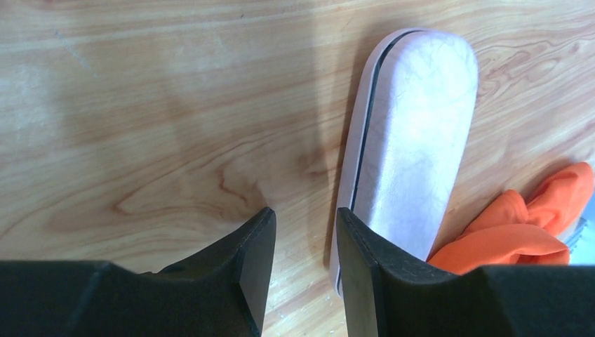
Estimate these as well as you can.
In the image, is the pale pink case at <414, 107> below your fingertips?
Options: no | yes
no
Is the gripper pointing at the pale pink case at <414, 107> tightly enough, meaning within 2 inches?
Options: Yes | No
No
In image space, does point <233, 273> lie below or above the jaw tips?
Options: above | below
below
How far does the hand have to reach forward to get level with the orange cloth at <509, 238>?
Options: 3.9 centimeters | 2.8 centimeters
3.9 centimeters
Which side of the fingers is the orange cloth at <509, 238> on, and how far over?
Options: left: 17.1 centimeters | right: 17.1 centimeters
right: 17.1 centimeters
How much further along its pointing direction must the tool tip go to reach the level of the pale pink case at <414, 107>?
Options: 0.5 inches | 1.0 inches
1.0 inches
